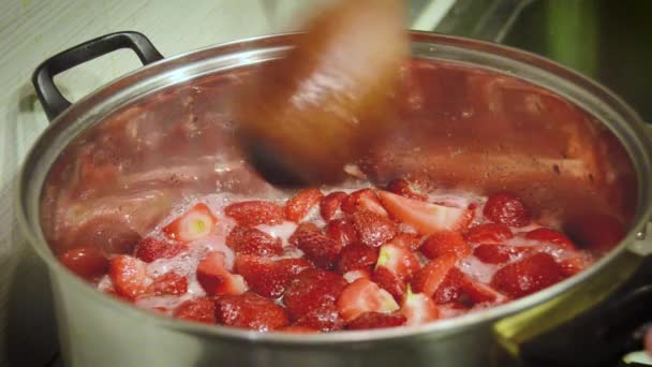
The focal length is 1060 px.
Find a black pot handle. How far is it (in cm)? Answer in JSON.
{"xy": [82, 57], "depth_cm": 57.7}
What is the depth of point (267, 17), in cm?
75.1
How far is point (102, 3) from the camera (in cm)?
61.5
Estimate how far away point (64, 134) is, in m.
0.579
